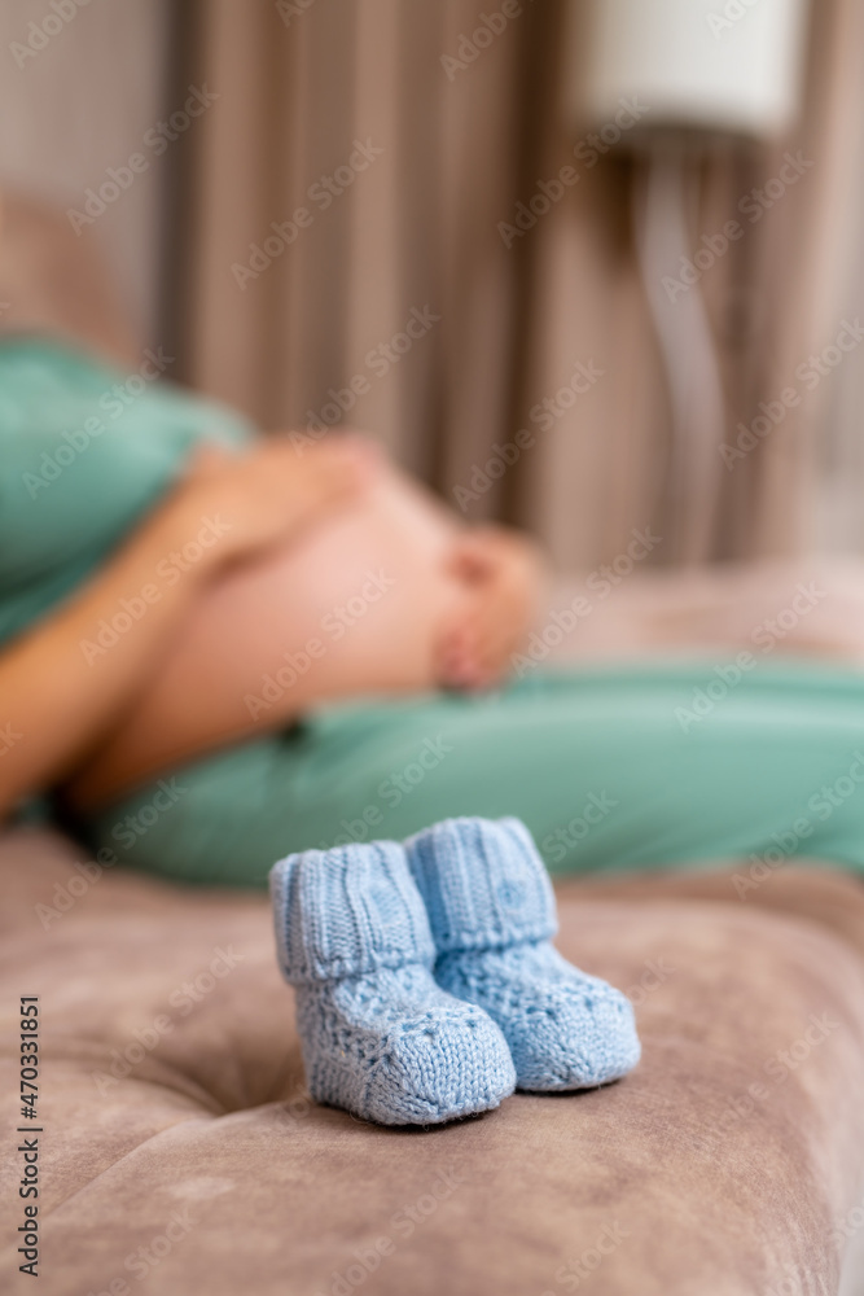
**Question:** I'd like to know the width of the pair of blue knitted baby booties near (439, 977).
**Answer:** 12.0cm

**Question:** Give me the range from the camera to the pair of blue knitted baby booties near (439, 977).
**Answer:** 59.4cm

